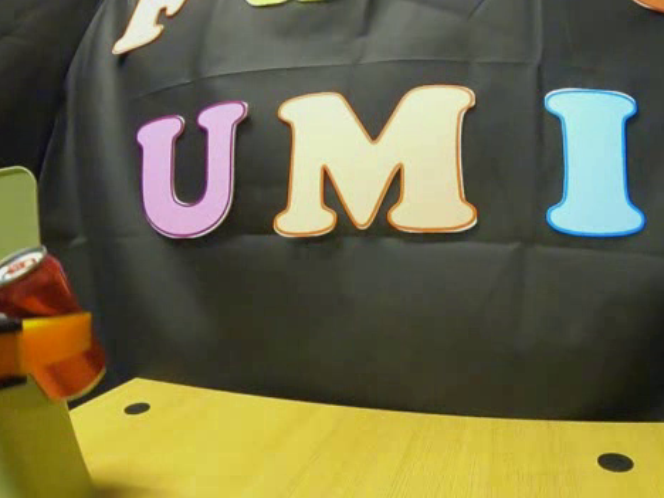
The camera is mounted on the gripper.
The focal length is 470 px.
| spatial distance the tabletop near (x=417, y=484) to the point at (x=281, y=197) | 57.9 centimeters |
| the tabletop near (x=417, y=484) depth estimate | 49.8 centimeters |
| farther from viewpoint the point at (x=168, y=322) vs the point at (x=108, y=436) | the point at (x=168, y=322) |
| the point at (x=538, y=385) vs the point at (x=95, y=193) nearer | the point at (x=538, y=385) |
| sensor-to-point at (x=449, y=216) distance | 73.1 centimeters |
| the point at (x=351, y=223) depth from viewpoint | 78.7 centimeters |
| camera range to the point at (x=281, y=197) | 83.5 centimeters |
